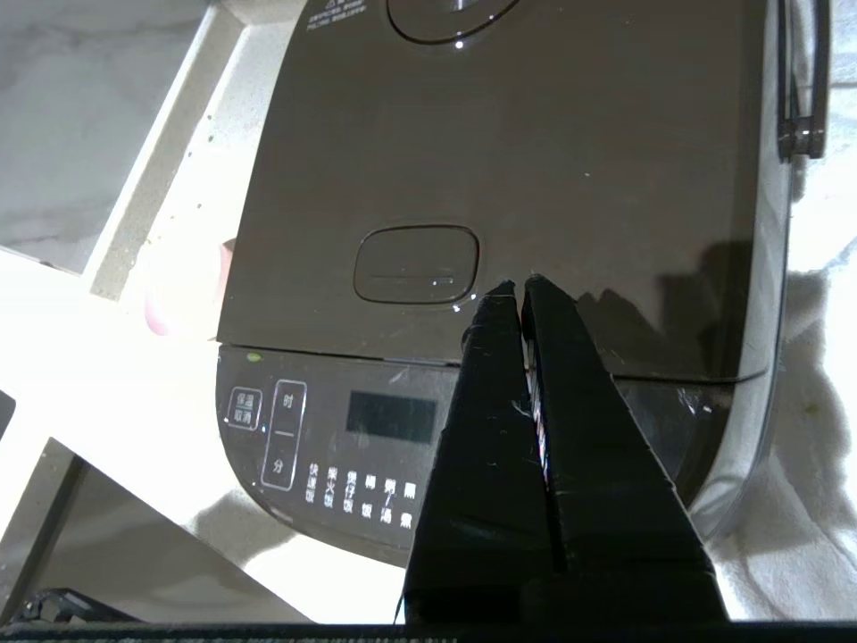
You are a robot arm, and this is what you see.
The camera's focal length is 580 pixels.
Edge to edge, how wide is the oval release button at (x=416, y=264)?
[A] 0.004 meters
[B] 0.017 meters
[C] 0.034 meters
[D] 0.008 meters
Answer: [C] 0.034 meters
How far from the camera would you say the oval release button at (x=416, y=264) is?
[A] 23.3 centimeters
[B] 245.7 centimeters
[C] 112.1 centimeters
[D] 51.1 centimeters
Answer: [A] 23.3 centimeters
